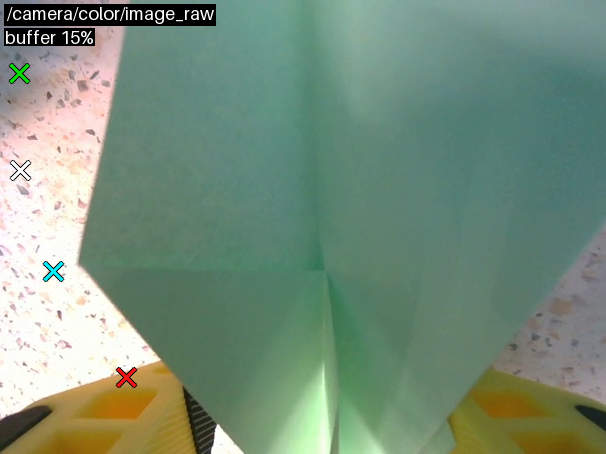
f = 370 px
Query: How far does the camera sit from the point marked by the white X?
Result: Approximately 110 millimetres.
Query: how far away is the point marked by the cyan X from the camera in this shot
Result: Approximately 118 millimetres.
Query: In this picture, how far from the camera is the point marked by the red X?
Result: Approximately 73 millimetres.
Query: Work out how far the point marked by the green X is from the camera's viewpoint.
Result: Approximately 100 millimetres.
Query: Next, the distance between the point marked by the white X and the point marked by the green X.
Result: Approximately 28 millimetres.
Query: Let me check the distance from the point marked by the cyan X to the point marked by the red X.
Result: Approximately 66 millimetres.
